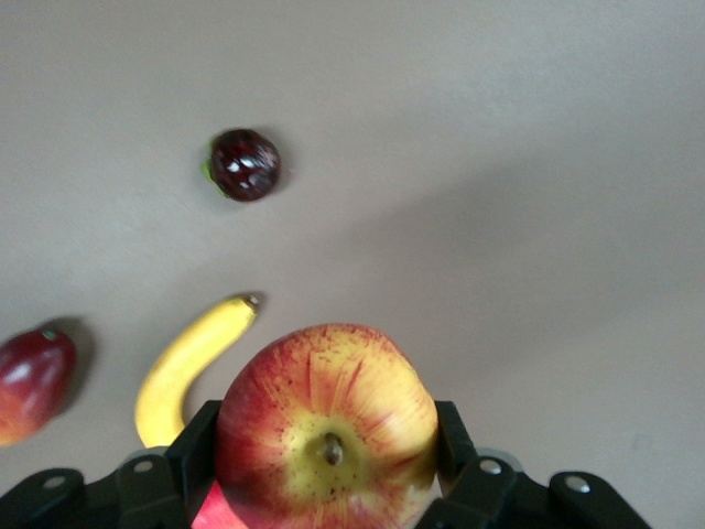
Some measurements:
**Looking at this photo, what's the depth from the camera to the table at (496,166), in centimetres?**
41.4 cm

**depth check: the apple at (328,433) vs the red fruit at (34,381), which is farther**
The red fruit

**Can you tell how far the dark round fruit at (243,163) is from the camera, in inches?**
13.4 in

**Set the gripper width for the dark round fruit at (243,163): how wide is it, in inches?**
2.3 in

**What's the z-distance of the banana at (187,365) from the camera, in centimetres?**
38.9 cm

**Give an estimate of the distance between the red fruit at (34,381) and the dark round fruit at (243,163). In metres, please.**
0.260 m

